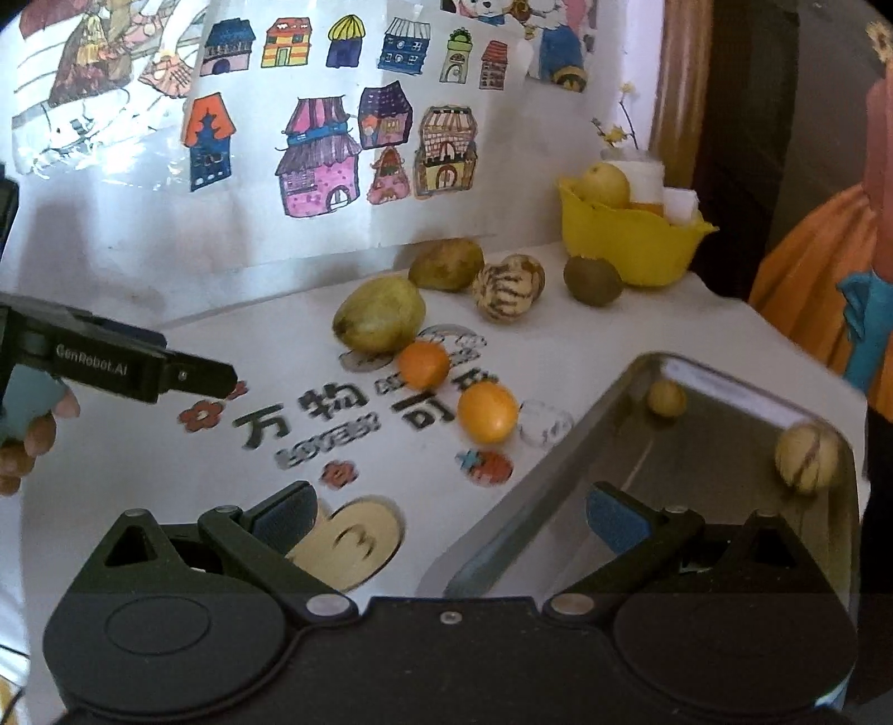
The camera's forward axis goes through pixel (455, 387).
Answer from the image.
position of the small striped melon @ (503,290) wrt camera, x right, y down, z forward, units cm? 4.2, -7.5, 32.7
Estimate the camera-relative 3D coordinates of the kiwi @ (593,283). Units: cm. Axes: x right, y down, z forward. 13.9, -9.9, 38.3
